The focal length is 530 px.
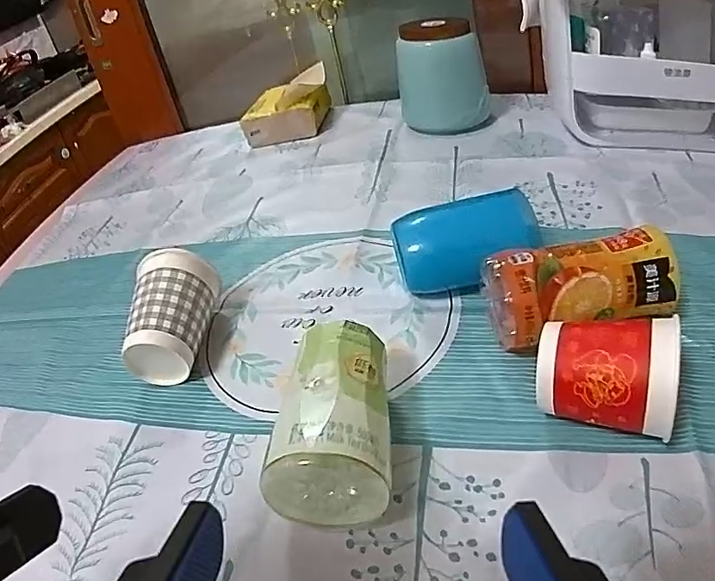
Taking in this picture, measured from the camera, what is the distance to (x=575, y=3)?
44.8 centimetres

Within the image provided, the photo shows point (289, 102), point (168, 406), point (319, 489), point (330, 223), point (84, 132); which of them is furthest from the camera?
point (84, 132)

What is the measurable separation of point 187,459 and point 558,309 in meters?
0.251

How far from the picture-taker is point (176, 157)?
77.1 centimetres

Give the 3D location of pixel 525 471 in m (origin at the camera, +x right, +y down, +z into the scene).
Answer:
(0.093, 0.097, 0.265)

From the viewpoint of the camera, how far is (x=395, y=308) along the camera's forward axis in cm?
38.9

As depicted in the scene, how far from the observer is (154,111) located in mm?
870

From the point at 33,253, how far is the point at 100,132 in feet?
4.296

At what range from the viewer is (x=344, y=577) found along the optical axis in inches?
9.34

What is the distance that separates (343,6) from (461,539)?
2.451 ft

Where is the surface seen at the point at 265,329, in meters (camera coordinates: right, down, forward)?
(-0.070, 0.029, 0.400)

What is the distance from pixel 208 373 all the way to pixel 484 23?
647 millimetres

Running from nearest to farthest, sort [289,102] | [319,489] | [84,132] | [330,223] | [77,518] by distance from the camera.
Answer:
[319,489] → [77,518] → [330,223] → [289,102] → [84,132]

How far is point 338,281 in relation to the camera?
1.412 feet

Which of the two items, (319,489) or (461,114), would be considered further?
(461,114)

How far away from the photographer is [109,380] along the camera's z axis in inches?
15.46

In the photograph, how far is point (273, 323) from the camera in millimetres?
404

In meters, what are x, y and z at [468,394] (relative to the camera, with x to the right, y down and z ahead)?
(0.068, 0.063, 0.314)

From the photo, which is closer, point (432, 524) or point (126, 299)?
point (432, 524)

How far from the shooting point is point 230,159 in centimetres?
70.0

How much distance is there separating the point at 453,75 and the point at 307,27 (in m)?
0.308

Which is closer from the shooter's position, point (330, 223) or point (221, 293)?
point (221, 293)

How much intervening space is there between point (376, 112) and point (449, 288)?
0.427 meters
